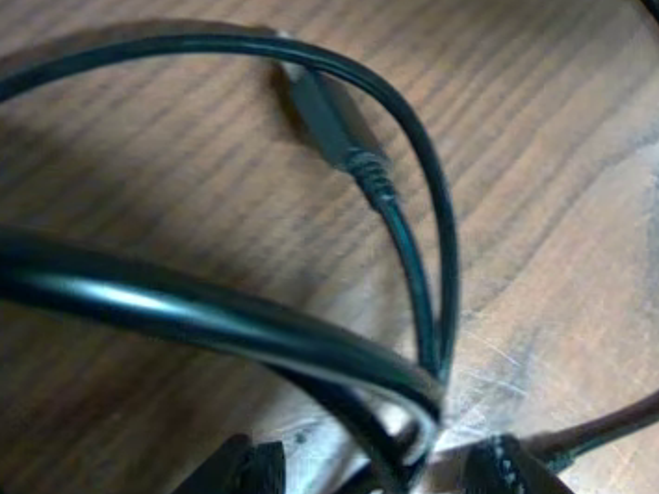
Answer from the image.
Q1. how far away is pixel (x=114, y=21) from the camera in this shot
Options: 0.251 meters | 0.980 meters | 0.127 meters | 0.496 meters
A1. 0.127 meters

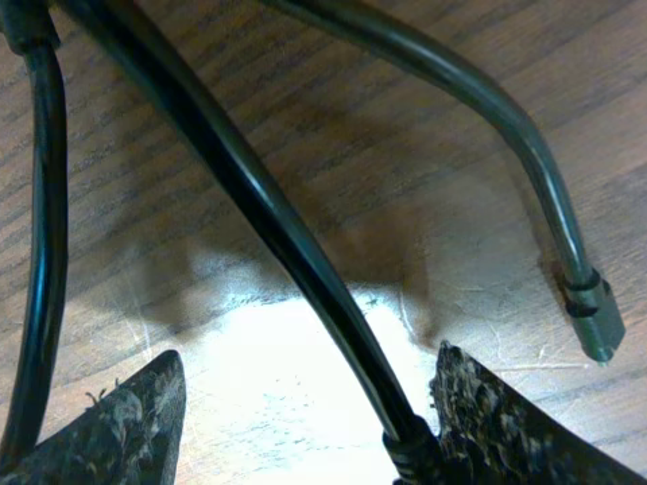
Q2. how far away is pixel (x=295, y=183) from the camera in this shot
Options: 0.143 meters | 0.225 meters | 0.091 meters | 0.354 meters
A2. 0.091 meters

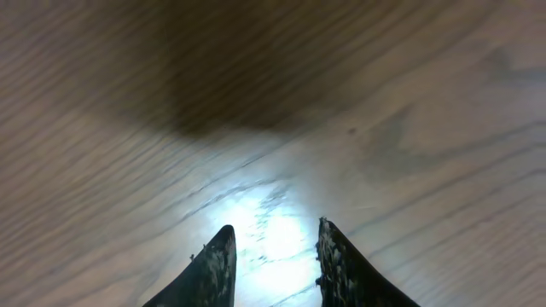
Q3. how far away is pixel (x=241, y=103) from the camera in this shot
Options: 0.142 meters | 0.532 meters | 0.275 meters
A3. 0.142 meters

